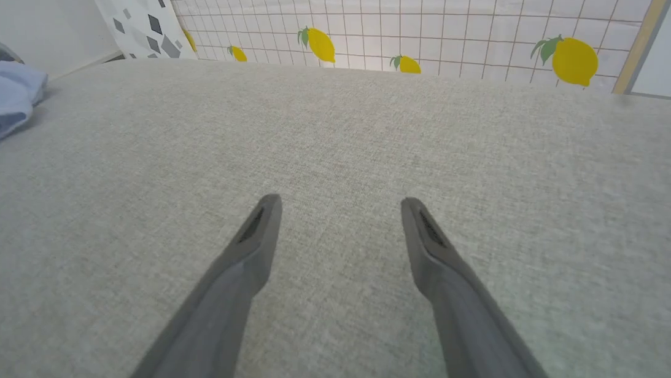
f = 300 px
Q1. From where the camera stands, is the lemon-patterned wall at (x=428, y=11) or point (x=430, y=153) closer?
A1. point (x=430, y=153)

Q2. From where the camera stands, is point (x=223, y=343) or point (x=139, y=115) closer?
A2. point (x=223, y=343)

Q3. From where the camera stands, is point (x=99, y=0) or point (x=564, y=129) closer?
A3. point (x=564, y=129)

